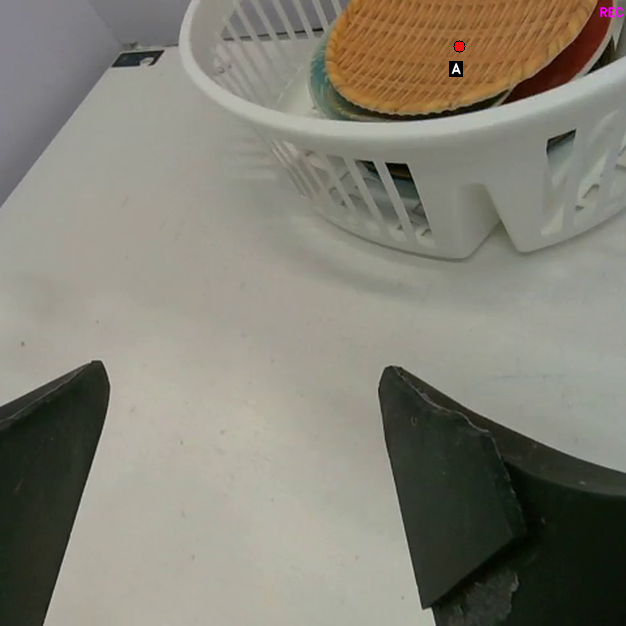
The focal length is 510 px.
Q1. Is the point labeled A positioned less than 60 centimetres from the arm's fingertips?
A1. Yes.

